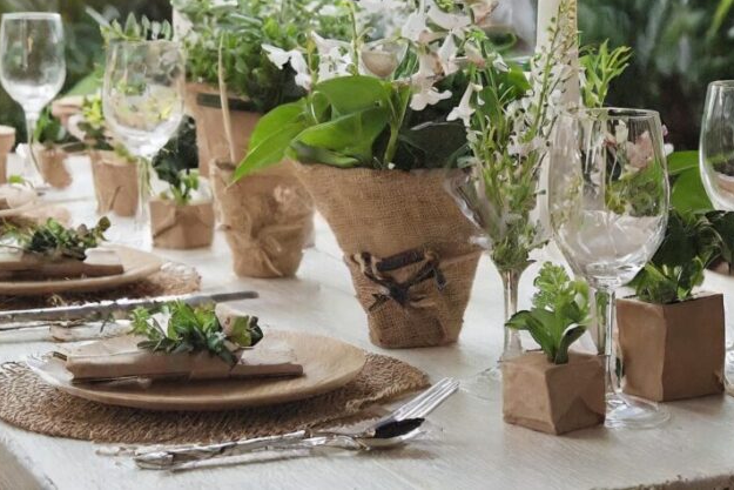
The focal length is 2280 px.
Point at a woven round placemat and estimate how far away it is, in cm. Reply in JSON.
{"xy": [183, 428], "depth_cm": 157.1}
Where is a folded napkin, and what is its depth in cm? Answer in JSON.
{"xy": [174, 363], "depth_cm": 160.7}
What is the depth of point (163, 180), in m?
2.35
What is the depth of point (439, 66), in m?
1.75
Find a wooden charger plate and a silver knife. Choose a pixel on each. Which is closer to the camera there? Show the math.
Wooden charger plate: pixel (224, 394), depth ≈ 159.3 cm
Silver knife: pixel (92, 309), depth ≈ 191.2 cm
Comparison: 159.3 < 191.2
Closer: wooden charger plate
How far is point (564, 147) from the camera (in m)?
1.54
